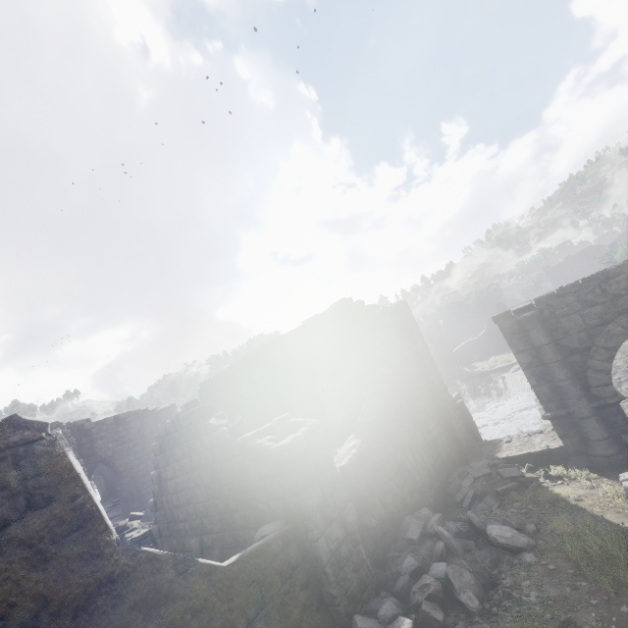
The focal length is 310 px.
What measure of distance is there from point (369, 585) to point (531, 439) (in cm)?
961

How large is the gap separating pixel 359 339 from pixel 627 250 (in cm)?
4174

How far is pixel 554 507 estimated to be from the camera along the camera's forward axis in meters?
8.45

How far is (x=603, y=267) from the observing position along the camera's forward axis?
69.9 meters

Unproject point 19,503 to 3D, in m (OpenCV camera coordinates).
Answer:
(-3.49, 2.25, 3.71)

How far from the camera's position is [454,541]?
7.24m

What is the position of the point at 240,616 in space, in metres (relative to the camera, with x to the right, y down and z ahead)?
(-1.13, 4.67, 4.85)

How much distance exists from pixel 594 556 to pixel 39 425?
9.36 metres

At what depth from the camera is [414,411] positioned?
12242 mm

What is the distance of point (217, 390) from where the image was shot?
77.2 ft

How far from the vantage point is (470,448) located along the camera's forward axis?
13953 mm

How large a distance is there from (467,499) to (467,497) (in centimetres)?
6

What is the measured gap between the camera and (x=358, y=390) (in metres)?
16.5

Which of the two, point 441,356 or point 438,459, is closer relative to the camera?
point 438,459

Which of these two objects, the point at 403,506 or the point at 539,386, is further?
the point at 539,386

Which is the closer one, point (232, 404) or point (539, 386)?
point (539, 386)

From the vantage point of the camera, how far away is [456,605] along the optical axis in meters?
5.97

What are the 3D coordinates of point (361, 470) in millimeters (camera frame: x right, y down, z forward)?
(1261, 4147, 8320)

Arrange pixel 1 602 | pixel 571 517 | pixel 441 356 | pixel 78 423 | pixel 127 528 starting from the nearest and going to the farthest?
pixel 1 602
pixel 571 517
pixel 127 528
pixel 78 423
pixel 441 356

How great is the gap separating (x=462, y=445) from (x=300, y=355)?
944 centimetres

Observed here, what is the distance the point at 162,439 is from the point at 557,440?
13.9 metres

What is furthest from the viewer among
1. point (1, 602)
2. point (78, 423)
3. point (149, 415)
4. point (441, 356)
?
point (441, 356)

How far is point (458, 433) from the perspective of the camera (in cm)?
1371
